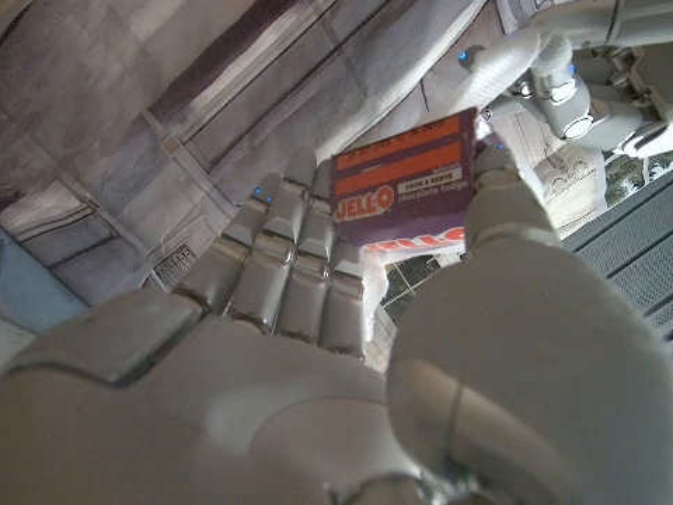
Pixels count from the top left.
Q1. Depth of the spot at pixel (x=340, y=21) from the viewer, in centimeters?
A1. 49.8 centimeters

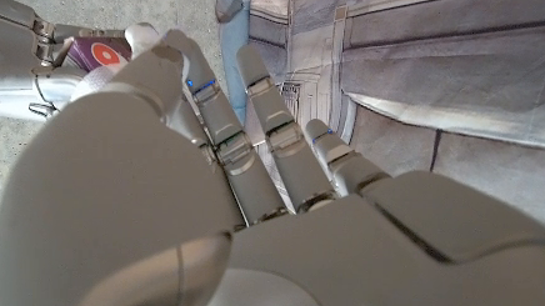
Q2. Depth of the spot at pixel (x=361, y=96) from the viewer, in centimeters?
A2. 55.5 centimeters

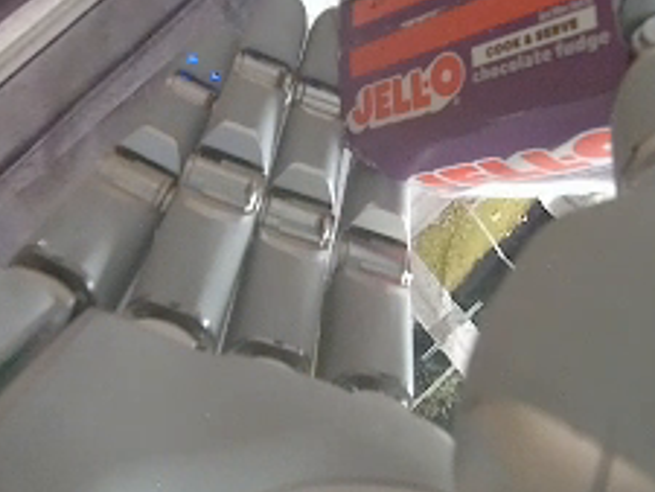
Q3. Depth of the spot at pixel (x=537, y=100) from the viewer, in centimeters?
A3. 10.8 centimeters

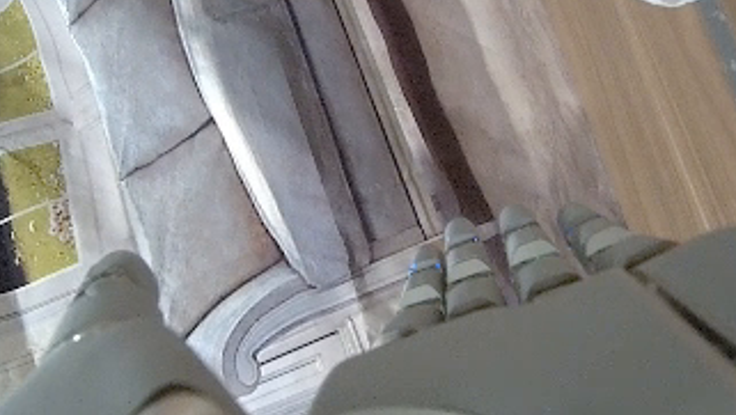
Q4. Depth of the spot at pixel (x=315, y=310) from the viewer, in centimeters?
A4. 51.1 centimeters

